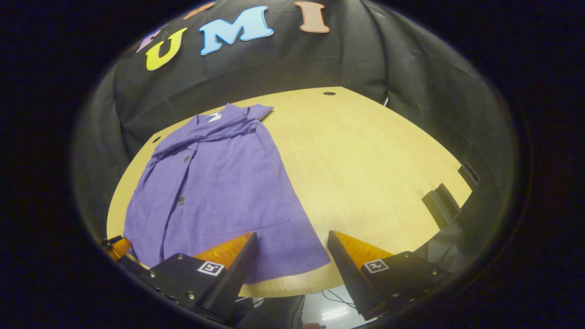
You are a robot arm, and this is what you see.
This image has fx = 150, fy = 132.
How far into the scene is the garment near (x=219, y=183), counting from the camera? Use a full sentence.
The camera sees the garment near (x=219, y=183) at a depth of 21.7 centimetres.

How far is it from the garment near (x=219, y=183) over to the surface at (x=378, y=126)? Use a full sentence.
Measured in 3D, the distance from the garment near (x=219, y=183) to the surface at (x=378, y=126) is 36.9 centimetres.

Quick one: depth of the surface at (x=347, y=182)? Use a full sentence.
The surface at (x=347, y=182) has a depth from the camera of 20.5 centimetres.

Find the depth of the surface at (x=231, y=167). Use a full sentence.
Measured from the camera, the surface at (x=231, y=167) is 24.3 centimetres away.

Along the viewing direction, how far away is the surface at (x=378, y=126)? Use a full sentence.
Measured from the camera, the surface at (x=378, y=126) is 30.4 centimetres away.

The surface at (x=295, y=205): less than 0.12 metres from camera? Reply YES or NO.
NO.

